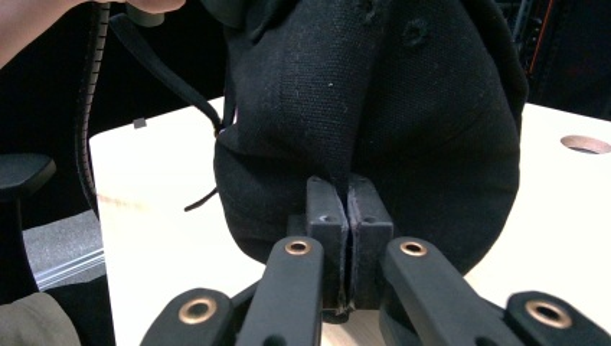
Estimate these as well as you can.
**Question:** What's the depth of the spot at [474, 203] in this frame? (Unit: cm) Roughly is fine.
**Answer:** Around 12 centimetres.

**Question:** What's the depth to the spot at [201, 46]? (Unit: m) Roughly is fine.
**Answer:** Somewhere near 1.17 metres.

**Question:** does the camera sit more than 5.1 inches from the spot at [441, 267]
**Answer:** No

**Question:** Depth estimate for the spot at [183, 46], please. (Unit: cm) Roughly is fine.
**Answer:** It's roughly 113 centimetres from the lens.

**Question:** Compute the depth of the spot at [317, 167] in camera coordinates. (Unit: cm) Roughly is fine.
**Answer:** 10 centimetres.

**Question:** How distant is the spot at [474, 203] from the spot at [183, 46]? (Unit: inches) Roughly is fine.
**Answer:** 48 inches

